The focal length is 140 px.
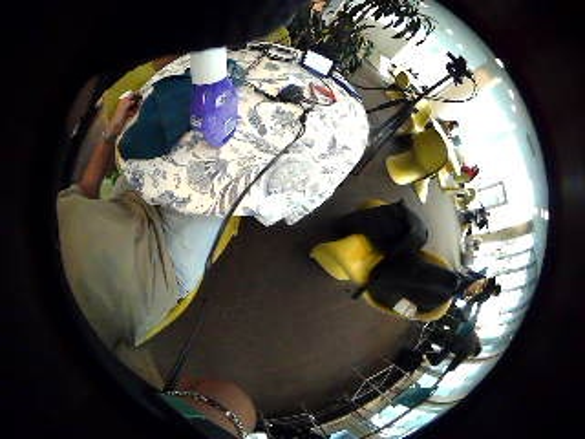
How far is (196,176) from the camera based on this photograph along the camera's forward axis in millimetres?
225

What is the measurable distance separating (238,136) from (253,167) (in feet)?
0.285

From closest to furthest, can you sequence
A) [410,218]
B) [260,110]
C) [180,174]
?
[180,174] < [260,110] < [410,218]

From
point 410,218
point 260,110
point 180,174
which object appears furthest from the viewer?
point 410,218

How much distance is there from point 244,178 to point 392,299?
2.686ft

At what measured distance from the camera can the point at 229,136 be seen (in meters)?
0.246

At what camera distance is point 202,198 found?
224 mm

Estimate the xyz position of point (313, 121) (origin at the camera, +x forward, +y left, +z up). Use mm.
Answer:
(335, -45, 247)

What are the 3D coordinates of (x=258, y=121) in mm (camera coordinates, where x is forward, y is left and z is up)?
(288, 92, 216)

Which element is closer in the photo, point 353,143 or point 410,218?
point 353,143

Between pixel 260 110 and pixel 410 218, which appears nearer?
pixel 260 110

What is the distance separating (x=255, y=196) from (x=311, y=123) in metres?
0.253

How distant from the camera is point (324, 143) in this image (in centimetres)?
32.9

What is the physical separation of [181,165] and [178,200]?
0.241 ft

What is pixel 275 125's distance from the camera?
11.75 inches

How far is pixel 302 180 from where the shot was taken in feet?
0.957

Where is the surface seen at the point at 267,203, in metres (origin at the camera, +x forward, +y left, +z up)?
(0.263, 0.056, 0.014)

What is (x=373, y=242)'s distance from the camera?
68.5 centimetres

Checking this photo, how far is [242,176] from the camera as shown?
25.5 cm

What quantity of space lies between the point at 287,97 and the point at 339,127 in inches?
6.71

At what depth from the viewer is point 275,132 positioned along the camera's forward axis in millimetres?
295

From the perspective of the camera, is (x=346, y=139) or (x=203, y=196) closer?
(x=203, y=196)

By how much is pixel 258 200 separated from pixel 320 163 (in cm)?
16.7
